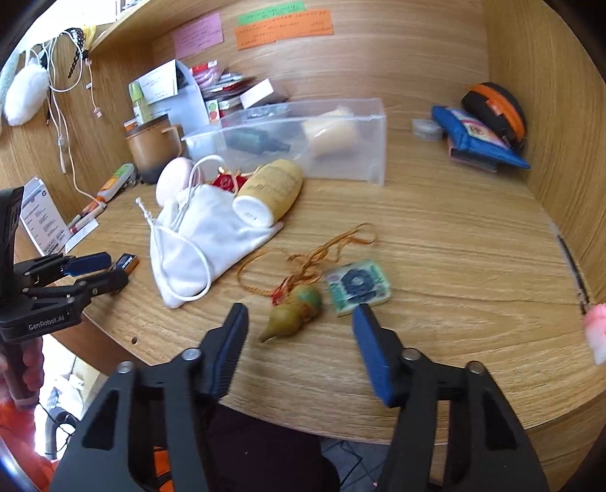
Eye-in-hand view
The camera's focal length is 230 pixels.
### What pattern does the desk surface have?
wood grain

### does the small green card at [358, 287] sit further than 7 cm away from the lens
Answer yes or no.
Yes.

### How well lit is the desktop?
The desktop is brightly and fairly evenly lit.

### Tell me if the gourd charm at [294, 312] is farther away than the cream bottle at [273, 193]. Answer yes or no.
No.

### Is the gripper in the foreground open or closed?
open

